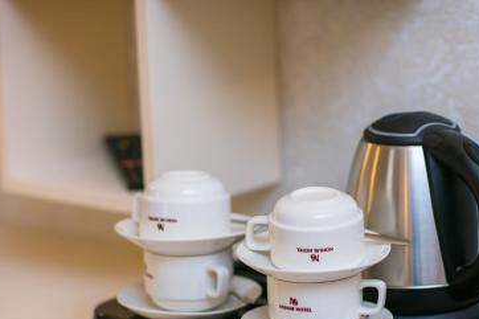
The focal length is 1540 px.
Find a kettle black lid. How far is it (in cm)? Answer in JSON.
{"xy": [404, 127], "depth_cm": 154.1}
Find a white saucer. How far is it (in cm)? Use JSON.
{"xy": [311, 274], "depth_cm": 143.6}
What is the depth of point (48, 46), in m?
1.92
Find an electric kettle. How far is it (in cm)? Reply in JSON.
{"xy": [433, 217], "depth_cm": 153.1}
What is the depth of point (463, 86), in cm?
169.3
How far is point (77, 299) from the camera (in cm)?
183.7
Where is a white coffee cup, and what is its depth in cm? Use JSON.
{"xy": [311, 230], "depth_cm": 143.3}
